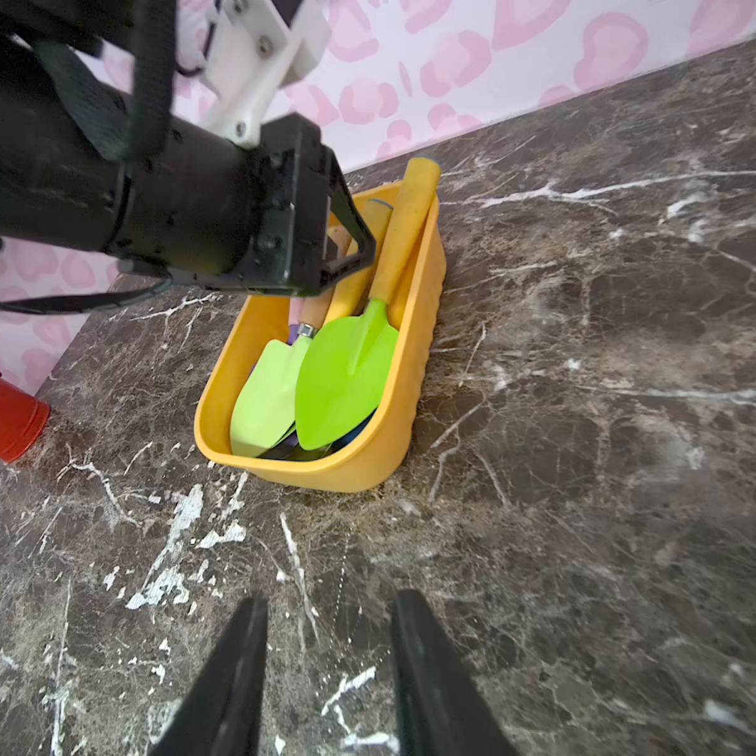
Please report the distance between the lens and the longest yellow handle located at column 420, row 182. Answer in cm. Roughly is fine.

Maybe 30cm.

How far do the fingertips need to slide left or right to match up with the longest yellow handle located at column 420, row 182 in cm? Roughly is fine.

7cm to the right or so.

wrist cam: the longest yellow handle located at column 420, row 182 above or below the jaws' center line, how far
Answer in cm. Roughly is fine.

You need 7cm up.

